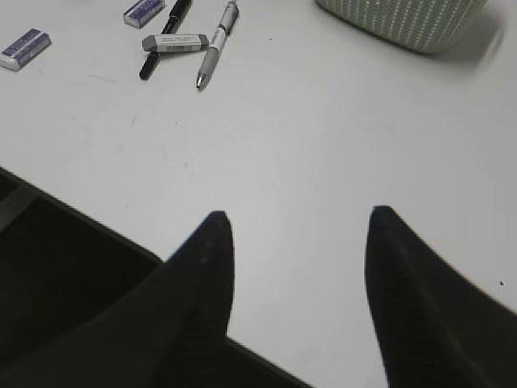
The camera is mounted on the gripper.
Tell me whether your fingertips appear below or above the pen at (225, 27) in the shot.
Below.
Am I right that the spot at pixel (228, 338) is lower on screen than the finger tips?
Yes.
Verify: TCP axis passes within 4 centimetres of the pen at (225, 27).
No.
